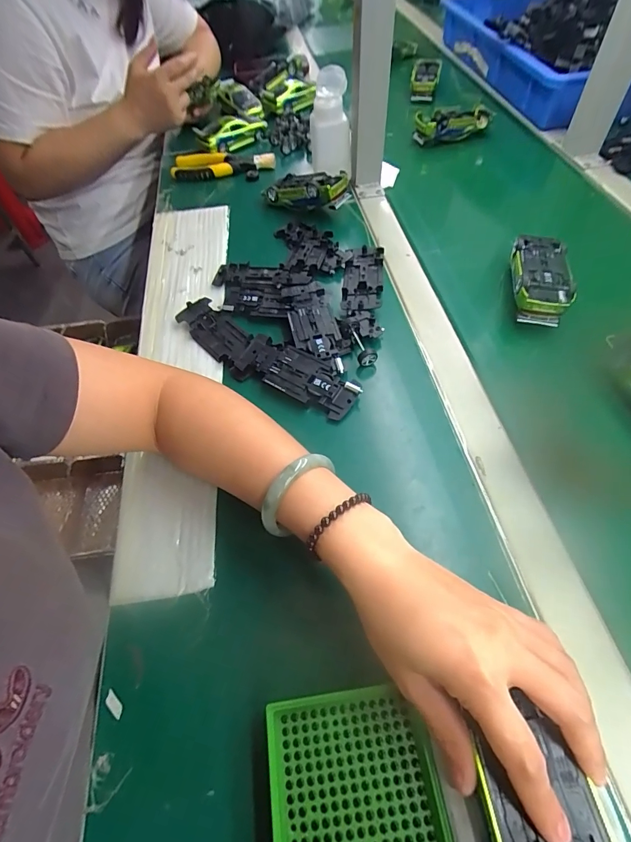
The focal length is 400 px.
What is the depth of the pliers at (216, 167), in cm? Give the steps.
Opposite edges: (171, 167), (275, 167)
Real size across the line of sight ≈ 17.2 cm
Size in pixels = 275 - 171 = 104 px
Distance from the camera = focal length · real size / size in pixels = 400 · 17.2 / 104 = 66.2 cm
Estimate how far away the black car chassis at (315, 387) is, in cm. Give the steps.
Opposite edges: (264, 352), (355, 403)
Real size across the line of sight ≈ 10.4 cm
Size in pixels = √((355 - 264)² + (403 - 352)²) = 104 px
Distance from the camera = focal length · real size / size in pixels = 400 · 10.4 / 104 = 40.0 cm
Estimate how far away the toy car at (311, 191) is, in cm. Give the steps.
Opposite edges: (263, 193), (348, 189)
Real size across the line of sight ≈ 12.1 cm
Size in pixels = √((348 - 263)² + (193 - 189)²) = 85 px
Distance from the camera = focal length · real size / size in pixels = 400 · 12.1 / 85 = 56.9 cm
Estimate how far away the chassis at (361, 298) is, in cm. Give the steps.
Opposite edges: (363, 245), (361, 339)
Real size across the line of sight ≈ 10.9 cm
Size in pixels = √((363 - 361)² + (339 - 245)²) = 94 px
Distance from the camera = focal length · real size / size in pixels = 400 · 10.9 / 94 = 46.4 cm
